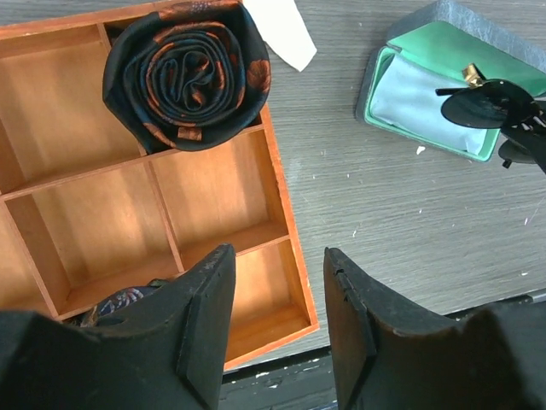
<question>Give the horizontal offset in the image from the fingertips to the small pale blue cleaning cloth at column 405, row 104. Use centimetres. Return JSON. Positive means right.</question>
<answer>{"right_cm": 11.6}</answer>
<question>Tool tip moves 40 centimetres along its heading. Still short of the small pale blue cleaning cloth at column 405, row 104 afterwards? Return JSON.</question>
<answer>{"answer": false}</answer>
